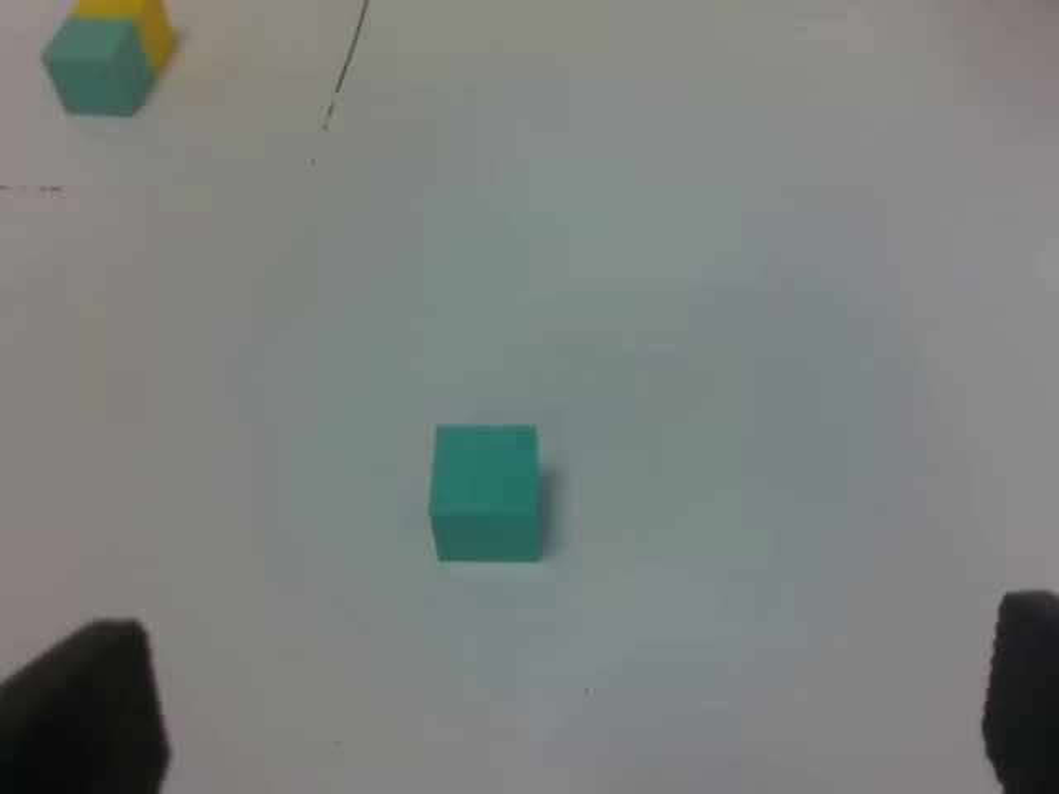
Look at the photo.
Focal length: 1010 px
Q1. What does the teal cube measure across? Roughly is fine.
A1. About 4 centimeters.

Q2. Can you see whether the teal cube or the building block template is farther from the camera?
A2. The building block template lies farther out.

